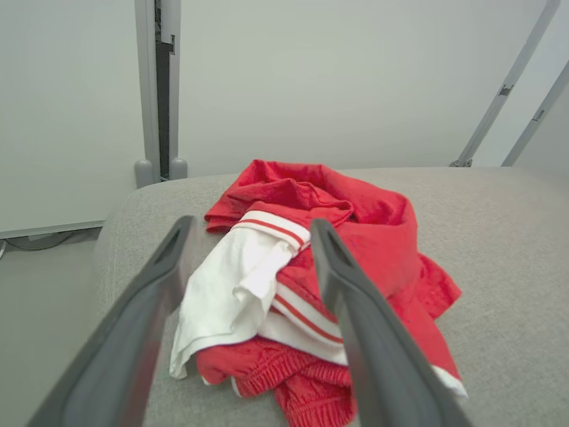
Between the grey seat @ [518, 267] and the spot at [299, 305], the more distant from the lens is the grey seat @ [518, 267].
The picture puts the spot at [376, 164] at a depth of 992 mm.
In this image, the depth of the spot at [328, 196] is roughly 245 mm.
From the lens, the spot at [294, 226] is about 206 mm away.
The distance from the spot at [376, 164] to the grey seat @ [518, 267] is 672 mm.
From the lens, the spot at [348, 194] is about 241 mm away.
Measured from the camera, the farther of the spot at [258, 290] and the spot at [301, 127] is the spot at [301, 127].
